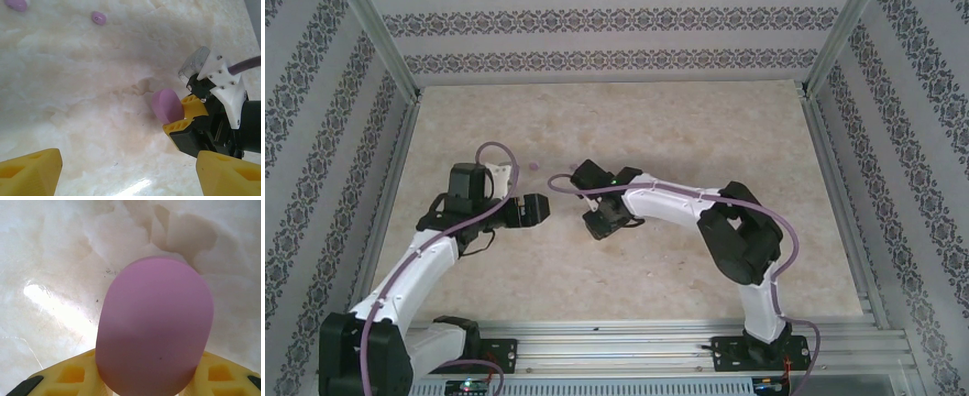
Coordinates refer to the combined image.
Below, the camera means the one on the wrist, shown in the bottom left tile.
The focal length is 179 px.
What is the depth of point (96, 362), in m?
0.071
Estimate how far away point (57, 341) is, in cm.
11.5
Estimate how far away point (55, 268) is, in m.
0.106
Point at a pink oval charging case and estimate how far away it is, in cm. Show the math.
Position in the image: (155, 328)
Endpoints: (100, 315), (206, 342)
Size in the image = √((206 − 100)² + (342 − 315)²) = 109 px
True size ≈ 4.1 cm
Distance = focal length × true size / size in the image = 179 × 4.1 / 109 = 6.7 cm
